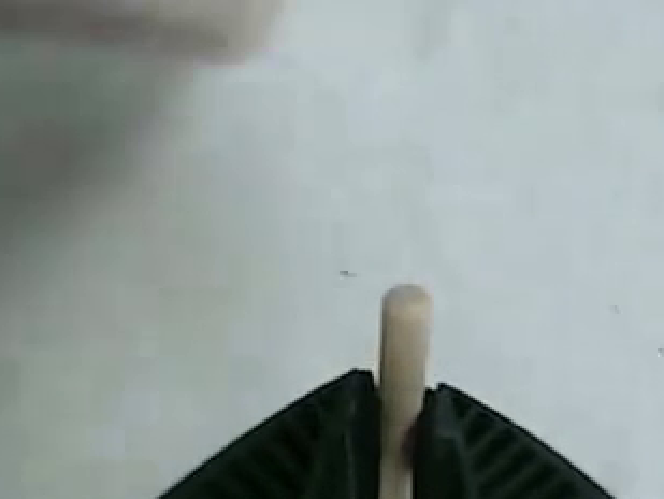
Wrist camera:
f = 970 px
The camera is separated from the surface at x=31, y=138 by 0.24 m.
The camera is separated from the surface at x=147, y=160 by 0.23 m.
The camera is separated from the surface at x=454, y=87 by 0.22 m.
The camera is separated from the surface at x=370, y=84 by 0.22 m.
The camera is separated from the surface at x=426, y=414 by 0.13 m.
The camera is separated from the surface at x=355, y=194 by 0.22 m.
